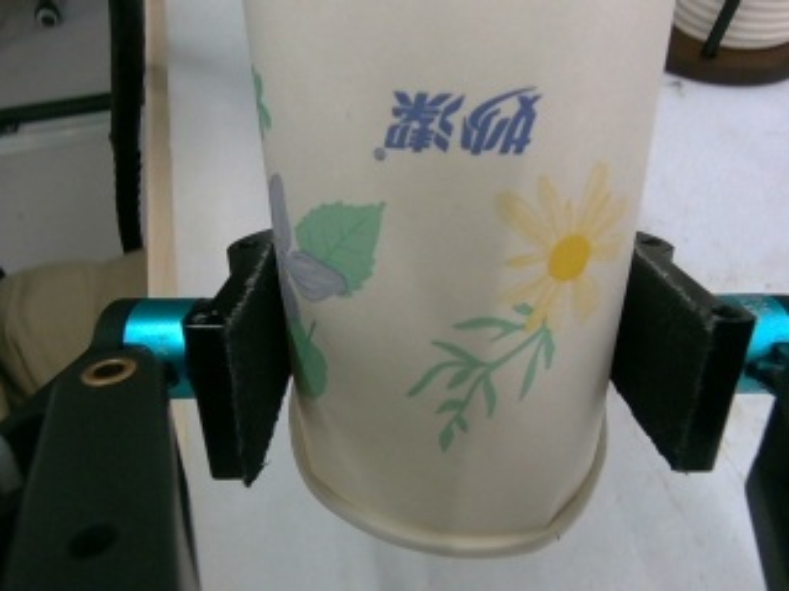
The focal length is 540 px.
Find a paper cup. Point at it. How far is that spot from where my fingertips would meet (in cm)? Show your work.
Where the fingertips would meet: at (443, 326), depth ~ 11.2 cm
Paper cup: at (457, 112), depth ~ 6.0 cm
Forward = object depth - fingertip depth = 6.0 - 11.2 = -5.2 cm
Right of the fingertips ~ -0.3 cm
Down from the fingertips ~ -2.7 cm
Straight-line distance = sqrt(forward**2 + right**2 + down**2) = sqrt((-5.2)**2 + (-0.3)**2 + (-2.7)**2) = 5.9 cm
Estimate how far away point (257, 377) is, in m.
0.08
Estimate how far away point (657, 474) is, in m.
0.16
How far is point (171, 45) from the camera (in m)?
0.32
